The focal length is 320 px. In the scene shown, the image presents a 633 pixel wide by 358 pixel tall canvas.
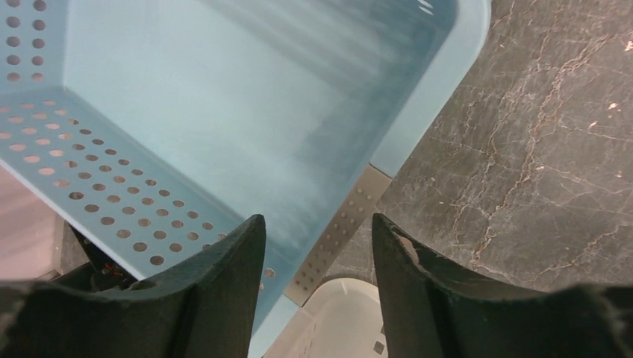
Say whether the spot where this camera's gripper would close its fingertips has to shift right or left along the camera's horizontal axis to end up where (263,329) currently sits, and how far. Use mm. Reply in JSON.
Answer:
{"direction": "left", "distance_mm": 29}

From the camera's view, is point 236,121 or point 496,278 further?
point 236,121

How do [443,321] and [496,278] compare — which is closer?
[443,321]

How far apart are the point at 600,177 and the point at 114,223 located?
0.28 metres

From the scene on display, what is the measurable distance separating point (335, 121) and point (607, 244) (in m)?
0.16

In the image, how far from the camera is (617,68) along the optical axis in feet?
0.48

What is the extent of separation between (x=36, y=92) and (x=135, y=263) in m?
0.20

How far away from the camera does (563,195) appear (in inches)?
6.73

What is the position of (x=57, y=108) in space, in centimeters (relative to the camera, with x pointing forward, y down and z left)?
(27.0, -6.1, 22.3)

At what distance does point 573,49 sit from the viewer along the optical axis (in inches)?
5.94

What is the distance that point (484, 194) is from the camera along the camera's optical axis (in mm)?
186

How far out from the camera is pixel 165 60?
0.24 metres

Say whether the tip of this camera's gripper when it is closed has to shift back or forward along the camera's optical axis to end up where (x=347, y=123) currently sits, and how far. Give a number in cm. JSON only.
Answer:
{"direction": "forward", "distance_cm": 5.4}

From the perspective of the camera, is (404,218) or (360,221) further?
(404,218)

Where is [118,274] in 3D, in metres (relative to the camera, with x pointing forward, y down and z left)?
(0.307, 0.090, 0.195)

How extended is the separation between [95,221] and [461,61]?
0.23m

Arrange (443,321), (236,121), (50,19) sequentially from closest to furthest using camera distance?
1. (443,321)
2. (236,121)
3. (50,19)

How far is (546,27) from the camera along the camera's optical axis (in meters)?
0.15

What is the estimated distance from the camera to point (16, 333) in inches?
1.23

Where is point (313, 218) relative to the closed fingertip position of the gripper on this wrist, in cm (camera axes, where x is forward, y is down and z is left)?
(8.5, 1.0, 0.4)

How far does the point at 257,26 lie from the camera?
8.10 inches

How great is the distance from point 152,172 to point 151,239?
0.07m

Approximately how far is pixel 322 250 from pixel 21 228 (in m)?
0.40

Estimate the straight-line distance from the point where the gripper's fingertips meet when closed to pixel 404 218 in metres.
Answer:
0.08

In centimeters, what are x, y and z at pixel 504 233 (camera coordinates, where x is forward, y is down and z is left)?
(18.8, 3.1, -10.8)

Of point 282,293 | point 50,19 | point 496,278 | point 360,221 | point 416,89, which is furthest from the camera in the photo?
point 50,19

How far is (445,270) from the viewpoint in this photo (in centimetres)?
8.2
